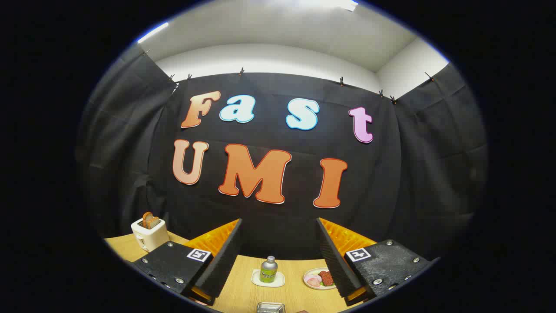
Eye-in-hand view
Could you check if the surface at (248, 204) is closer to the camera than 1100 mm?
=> yes
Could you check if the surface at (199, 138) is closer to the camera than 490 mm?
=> no
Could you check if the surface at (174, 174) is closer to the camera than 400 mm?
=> no
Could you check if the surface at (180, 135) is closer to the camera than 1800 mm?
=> yes
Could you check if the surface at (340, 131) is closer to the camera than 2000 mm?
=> yes
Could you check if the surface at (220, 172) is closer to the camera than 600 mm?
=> no
